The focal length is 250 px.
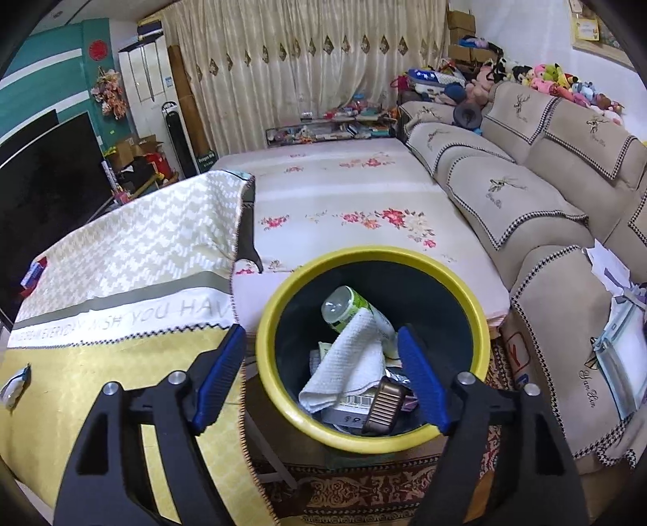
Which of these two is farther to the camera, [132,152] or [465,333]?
[132,152]

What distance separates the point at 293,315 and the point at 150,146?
2.481 metres

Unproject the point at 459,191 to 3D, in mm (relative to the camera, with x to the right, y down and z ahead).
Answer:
(701, -375, 1084)

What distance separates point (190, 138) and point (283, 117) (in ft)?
3.514

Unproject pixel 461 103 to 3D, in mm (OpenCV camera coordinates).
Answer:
(1147, -1323, 1474)

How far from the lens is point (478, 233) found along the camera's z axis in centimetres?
97.6

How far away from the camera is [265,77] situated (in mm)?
2084

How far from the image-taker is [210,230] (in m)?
0.301

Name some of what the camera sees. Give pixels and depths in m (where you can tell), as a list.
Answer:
- white cloth [348, 364]: 0.262 m
- patterned rug [364, 494]
- yellow-rimmed bin [275, 324]: 0.260 m
- plastic bottle [352, 310]: 0.296 m
- beige sofa [546, 211]

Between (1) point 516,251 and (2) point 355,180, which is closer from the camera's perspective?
(1) point 516,251

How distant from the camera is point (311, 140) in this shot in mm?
2250

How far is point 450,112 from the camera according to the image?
1.540 metres

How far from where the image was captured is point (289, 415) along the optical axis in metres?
0.180

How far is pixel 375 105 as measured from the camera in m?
2.275

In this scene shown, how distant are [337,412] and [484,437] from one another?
22.1 centimetres

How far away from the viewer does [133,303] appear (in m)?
0.229

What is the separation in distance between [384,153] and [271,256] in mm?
1388

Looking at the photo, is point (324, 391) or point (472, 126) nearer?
point (324, 391)
